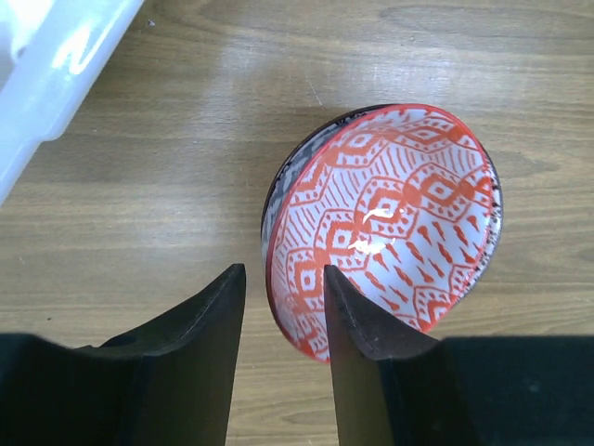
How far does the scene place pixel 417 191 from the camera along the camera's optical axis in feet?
0.611

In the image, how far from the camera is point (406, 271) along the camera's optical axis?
0.191 meters

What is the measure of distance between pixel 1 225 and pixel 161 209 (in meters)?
0.094

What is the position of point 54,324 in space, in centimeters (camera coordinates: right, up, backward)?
(-16.3, -6.5, -23.9)

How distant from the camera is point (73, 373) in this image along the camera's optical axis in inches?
1.69

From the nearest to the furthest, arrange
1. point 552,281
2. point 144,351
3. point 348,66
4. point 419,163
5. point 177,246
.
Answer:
point 144,351
point 419,163
point 348,66
point 177,246
point 552,281

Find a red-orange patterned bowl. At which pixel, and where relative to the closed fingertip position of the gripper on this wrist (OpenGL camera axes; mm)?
(399,204), offset (59, 31, -41)

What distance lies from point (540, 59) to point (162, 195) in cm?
23.6

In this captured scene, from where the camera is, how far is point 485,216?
6.83 inches

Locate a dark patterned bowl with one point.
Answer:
(277, 181)

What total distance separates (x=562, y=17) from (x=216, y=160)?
0.698ft

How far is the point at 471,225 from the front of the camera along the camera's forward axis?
0.582 feet

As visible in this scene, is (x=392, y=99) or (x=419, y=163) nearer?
(x=419, y=163)

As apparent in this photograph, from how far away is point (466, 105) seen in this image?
21.5 cm

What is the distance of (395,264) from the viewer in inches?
7.57

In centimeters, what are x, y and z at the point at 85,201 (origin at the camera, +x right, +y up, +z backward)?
(-12.6, 1.6, -21.3)

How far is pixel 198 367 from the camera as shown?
81mm

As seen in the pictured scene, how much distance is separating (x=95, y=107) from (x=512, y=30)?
9.31 inches
